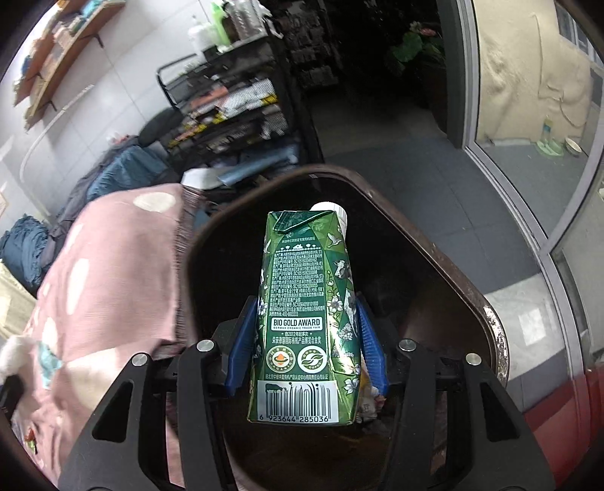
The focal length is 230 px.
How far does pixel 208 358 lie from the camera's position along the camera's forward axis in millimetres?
69

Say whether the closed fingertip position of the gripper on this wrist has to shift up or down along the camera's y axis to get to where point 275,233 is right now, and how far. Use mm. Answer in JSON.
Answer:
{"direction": "up", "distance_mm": 42}

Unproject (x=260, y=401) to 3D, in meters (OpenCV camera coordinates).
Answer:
(-0.018, 0.063, 0.077)

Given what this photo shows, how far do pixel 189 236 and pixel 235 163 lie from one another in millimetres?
455

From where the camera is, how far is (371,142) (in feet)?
4.673

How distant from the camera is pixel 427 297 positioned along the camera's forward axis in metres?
0.178

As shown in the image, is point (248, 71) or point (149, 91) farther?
point (149, 91)

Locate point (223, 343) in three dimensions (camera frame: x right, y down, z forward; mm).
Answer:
(-32, 38, 79)

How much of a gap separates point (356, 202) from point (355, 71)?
3.278 metres

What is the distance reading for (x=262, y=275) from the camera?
0.385 ft

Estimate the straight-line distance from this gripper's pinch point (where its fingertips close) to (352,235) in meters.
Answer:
0.177

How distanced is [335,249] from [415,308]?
0.152m

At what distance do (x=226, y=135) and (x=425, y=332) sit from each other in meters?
0.544

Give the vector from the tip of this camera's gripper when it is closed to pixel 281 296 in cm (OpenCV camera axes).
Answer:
(-1.3, -1.2, -2.2)

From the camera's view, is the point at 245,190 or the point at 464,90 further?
the point at 464,90

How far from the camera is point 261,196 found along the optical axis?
0.852 feet

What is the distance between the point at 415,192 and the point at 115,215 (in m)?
1.151

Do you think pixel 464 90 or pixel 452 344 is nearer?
pixel 452 344

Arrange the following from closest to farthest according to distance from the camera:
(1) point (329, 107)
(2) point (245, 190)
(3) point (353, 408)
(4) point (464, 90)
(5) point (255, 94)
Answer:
(3) point (353, 408) < (5) point (255, 94) < (2) point (245, 190) < (4) point (464, 90) < (1) point (329, 107)

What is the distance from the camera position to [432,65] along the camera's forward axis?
1.069 meters

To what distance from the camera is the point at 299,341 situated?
93mm

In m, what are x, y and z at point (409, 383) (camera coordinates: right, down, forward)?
(0.031, 0.042, 0.056)

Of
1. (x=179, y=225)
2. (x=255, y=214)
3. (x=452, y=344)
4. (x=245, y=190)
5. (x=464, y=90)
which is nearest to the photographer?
(x=452, y=344)

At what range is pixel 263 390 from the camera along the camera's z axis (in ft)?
0.263

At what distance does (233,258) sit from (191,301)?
9.8 centimetres

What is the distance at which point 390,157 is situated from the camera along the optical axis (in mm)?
1265

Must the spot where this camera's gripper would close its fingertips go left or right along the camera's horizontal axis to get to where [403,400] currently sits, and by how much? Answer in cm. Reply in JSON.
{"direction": "right", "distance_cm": 2.6}
